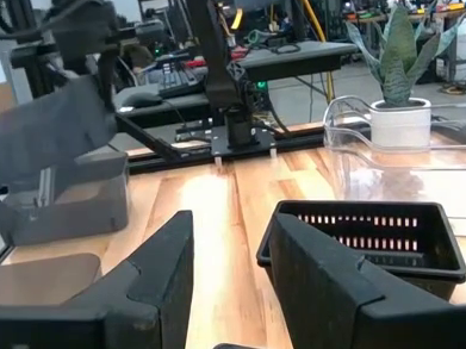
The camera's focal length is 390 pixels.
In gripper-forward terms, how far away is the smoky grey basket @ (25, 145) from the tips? 13.5in
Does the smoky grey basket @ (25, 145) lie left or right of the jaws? Left
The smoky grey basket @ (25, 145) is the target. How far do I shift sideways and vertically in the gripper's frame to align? Left by 8.7in, down by 3.7in
